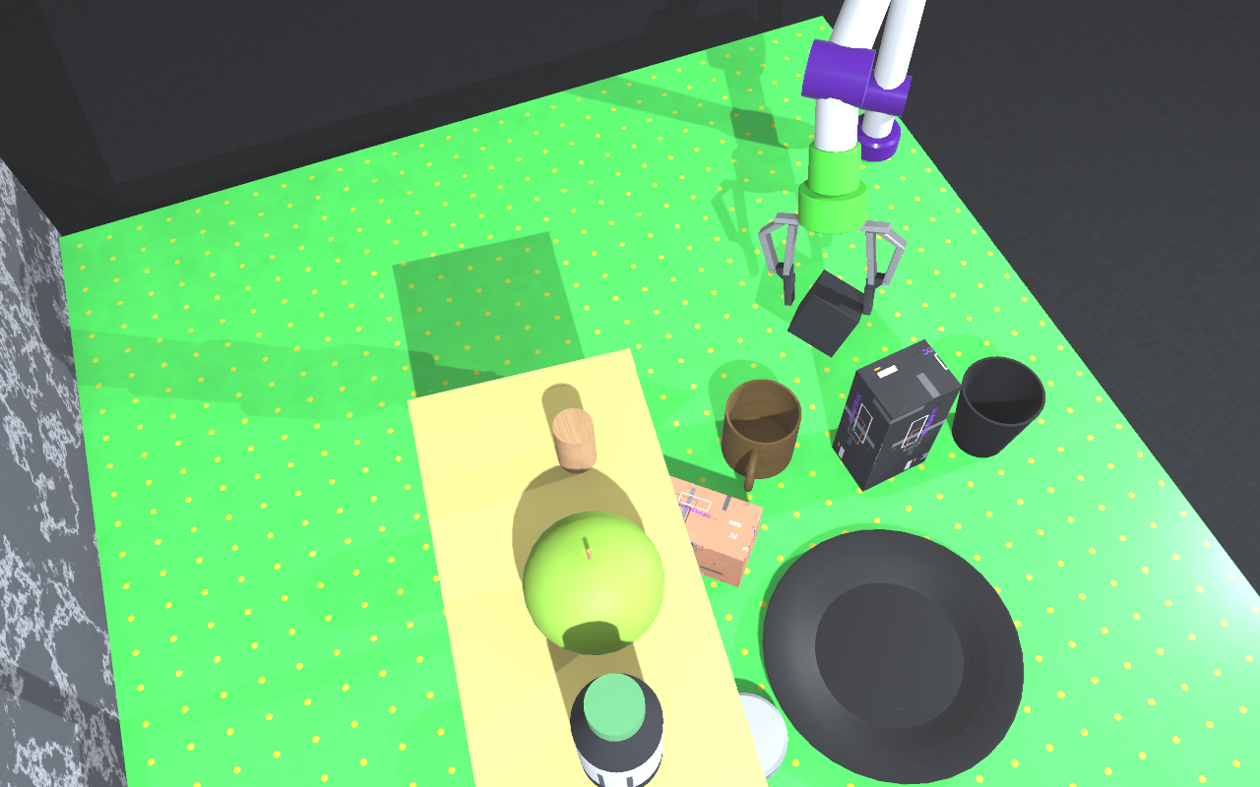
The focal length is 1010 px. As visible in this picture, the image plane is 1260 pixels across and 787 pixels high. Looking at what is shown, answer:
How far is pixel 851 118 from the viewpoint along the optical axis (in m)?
0.970

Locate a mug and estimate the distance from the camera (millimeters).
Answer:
(761, 422), 1207 millimeters

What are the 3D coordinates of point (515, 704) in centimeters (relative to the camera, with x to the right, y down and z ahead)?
(-6.8, 18.4, 59.6)

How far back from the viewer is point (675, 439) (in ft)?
3.946

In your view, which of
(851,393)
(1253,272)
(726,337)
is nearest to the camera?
(851,393)

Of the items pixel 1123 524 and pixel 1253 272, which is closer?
pixel 1123 524

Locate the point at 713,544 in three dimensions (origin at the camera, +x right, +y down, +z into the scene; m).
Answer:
(0.087, 0.157, 1.048)

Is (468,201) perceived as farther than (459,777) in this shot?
Yes

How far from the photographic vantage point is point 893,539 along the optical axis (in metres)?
1.112

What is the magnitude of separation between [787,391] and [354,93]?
171.1 cm

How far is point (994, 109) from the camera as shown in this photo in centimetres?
235.9

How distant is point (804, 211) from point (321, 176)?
751mm

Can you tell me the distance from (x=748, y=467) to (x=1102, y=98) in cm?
177.9

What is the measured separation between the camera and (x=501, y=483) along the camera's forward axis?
2.201 ft

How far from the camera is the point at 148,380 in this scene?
4.146 feet

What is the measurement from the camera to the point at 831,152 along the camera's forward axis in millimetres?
984

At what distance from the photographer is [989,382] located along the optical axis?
45.85 inches

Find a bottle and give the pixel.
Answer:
(618, 731)

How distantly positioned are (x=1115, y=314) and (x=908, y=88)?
3.239ft
